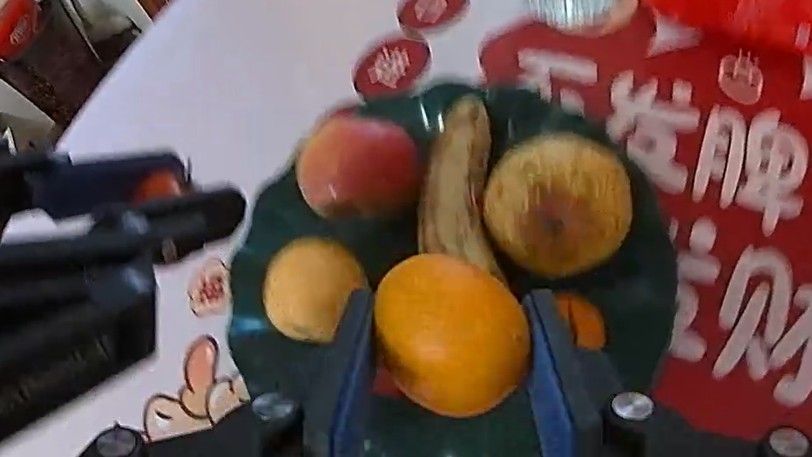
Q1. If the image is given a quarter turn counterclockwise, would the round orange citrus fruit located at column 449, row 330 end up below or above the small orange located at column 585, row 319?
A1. Below.

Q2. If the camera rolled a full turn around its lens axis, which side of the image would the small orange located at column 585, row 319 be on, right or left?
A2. Right.

